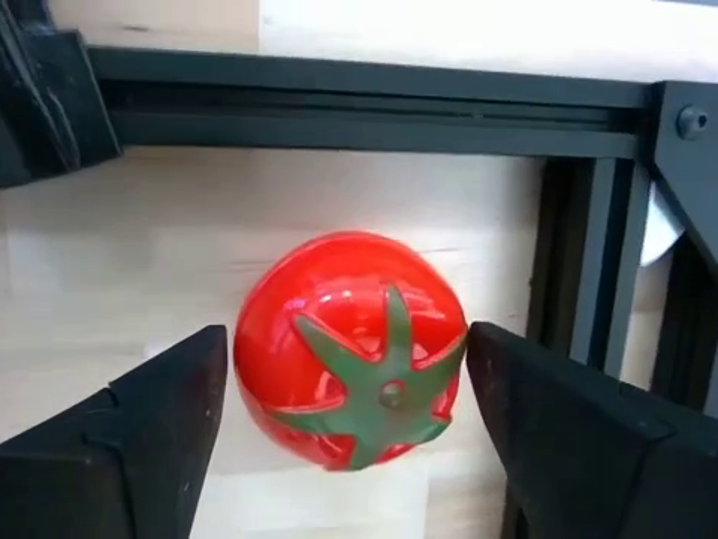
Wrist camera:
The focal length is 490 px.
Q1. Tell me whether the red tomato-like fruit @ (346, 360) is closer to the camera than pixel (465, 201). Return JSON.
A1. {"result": true}

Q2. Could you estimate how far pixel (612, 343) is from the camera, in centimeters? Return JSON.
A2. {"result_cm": 14.9}

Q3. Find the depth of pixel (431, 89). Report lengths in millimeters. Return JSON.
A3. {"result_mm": 115}

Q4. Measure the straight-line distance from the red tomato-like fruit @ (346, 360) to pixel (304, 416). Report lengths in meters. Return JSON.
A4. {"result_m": 0.015}

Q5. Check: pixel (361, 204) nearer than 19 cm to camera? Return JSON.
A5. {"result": true}

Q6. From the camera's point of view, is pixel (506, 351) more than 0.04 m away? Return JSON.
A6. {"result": true}

